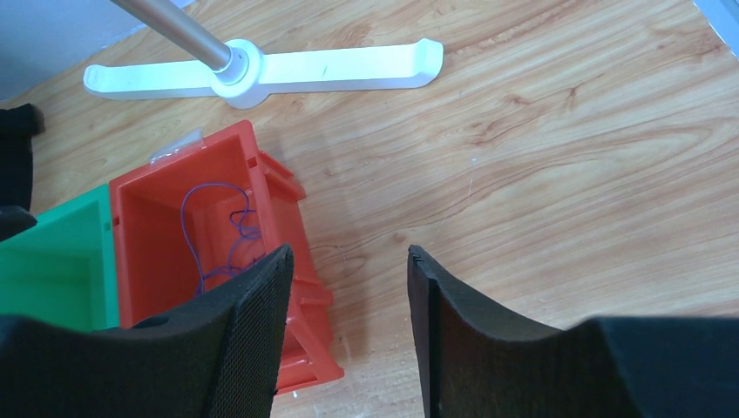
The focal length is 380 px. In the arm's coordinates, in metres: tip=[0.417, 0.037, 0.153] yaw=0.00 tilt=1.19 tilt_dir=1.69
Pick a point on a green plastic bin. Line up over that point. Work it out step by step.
Green plastic bin: at (57, 259)
Going straight down, the gripper lands at: (410, 287)
Error right in the image ≈ -0.309 m
Error up in the image ≈ 0.027 m
Image right, in the arm's axes = (cos(yaw), sin(yaw)) = (cos(0.00), sin(0.00)) = (1.000, 0.000)
Image up, in the arm's axes = (-sin(yaw), cos(yaw)) = (0.000, 1.000)
Move = error right × image right + error up × image up = -0.309 × (1.000, 0.000) + 0.027 × (0.000, 1.000) = (-0.309, 0.027) m
Target = tip + move = (0.417, 0.037) + (-0.309, 0.027) = (0.108, 0.064) m
Distance to move = √((-0.309)² + 0.027²) = 0.310 m
Lined up already (within 0.02 m)? 0.310 ≥ 0.02, so no
